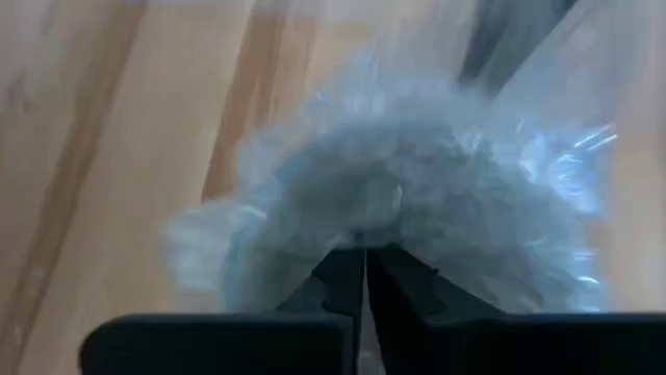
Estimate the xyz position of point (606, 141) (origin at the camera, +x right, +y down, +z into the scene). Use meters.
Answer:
(0.160, -0.029, 0.197)

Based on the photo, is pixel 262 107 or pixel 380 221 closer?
pixel 380 221

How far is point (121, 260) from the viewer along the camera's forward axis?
18.3 centimetres

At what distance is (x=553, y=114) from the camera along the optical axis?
20.2cm

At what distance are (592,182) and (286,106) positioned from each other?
183 mm

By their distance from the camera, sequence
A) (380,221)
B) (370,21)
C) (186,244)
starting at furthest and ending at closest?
(370,21) → (186,244) → (380,221)

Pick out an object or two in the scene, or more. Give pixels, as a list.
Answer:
- wrap (437,198)

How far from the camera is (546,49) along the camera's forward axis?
21.1 cm

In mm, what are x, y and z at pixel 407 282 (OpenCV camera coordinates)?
(15, 19, 70)

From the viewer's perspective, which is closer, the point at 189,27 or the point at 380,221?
the point at 380,221

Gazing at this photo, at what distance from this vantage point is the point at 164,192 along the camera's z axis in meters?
0.190

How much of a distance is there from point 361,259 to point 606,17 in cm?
24.4

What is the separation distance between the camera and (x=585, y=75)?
0.206 meters

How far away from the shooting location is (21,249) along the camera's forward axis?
183 millimetres

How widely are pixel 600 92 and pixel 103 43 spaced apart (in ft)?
1.005

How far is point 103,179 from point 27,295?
72 mm

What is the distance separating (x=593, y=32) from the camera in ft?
0.691

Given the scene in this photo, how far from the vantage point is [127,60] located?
0.203m
